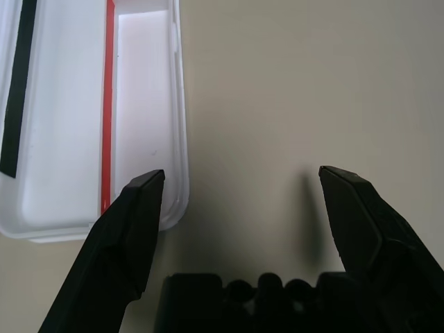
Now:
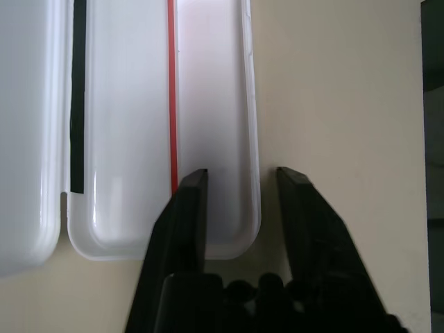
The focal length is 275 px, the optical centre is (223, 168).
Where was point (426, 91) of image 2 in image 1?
out of view
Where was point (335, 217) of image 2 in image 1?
on the gripper
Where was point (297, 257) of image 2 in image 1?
on the gripper
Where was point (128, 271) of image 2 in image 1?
hidden
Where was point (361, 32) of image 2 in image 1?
out of view
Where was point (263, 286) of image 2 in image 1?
on the gripper
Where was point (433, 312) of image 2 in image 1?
out of view
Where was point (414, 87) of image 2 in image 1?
out of view
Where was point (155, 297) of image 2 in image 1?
on the gripper
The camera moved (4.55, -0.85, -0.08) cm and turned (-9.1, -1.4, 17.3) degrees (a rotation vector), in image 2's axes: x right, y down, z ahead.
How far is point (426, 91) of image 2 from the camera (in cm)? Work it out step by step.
In image 1: out of view, so can't triangulate
Estimated depth ≈ 12.4 cm
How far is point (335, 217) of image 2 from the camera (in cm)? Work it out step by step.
In image 1: it moves with the camera, so can't triangulate
Estimated depth ≈ 8.2 cm
